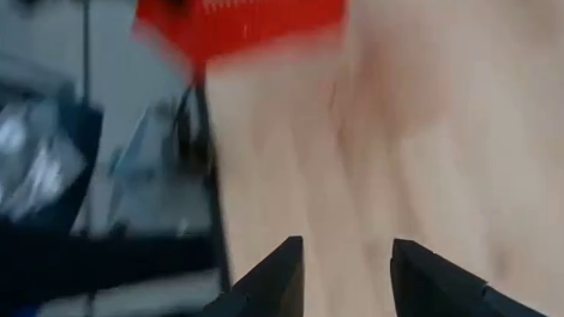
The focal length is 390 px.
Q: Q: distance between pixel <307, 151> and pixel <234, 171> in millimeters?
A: 95
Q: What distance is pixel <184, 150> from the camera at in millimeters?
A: 418
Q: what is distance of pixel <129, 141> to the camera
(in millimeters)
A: 1936
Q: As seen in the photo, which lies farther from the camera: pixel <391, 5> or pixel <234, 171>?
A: pixel <234, 171>
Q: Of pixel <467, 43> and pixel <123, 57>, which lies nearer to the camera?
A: pixel <467, 43>
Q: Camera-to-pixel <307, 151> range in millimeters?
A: 373
